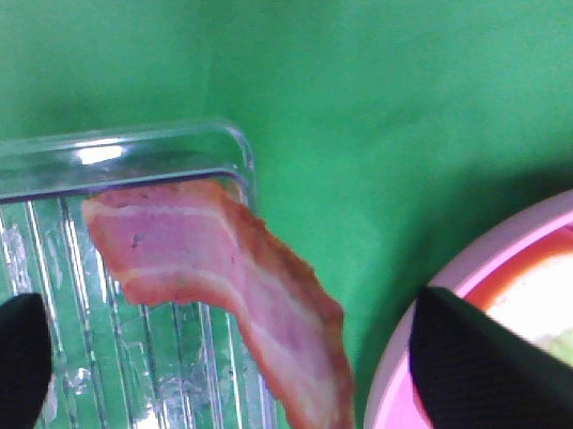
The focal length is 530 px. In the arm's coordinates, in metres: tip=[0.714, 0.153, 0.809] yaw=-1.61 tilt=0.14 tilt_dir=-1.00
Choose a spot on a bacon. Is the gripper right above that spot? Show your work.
Bacon: pixel (180, 243)
Going straight down, the gripper lands at: (204, 228)
Gap right in the image: about -0.009 m
Gap up in the image: about -0.007 m
Image right, in the arm's axes = (cos(yaw), sin(yaw)) = (cos(-1.61), sin(-1.61)) = (-0.039, -0.999)
Image up, in the arm's axes = (-sin(yaw), cos(yaw)) = (0.999, -0.039)
Move = gap right * image right + gap up * image up = -0.009 * (-0.039, -0.999) + (-0.007) * (0.999, -0.039) = (-0.007, 0.009) m
Goal = tip + move = (0.714, 0.153) + (-0.007, 0.009) = (0.707, 0.162) m
Length of the move = sqrt((-0.007)^2 + 0.009^2) = 0.011 m
Lined up (within 0.02 m)? 0.011 < 0.02, so yes
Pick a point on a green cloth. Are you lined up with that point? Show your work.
Green cloth: pixel (396, 89)
Going straight down, the gripper lands at: (204, 228)
Gap right in the image: about 0.069 m
Gap up in the image: about 0.047 m
Image right, in the arm's axes = (cos(yaw), sin(yaw)) = (cos(-1.61), sin(-1.61)) = (-0.039, -0.999)
Image up, in the arm's axes = (-sin(yaw), cos(yaw)) = (0.999, -0.039)
Move = gap right * image right + gap up * image up = 0.069 * (-0.039, -0.999) + 0.047 * (0.999, -0.039) = (0.044, -0.071) m
Goal = tip + move = (0.714, 0.153) + (0.044, -0.071) = (0.758, 0.082) m
Length of the move = sqrt(0.044^2 + (-0.071)^2) = 0.084 m
Lined up (within 0.02 m)? 0.084 >= 0.02, so no
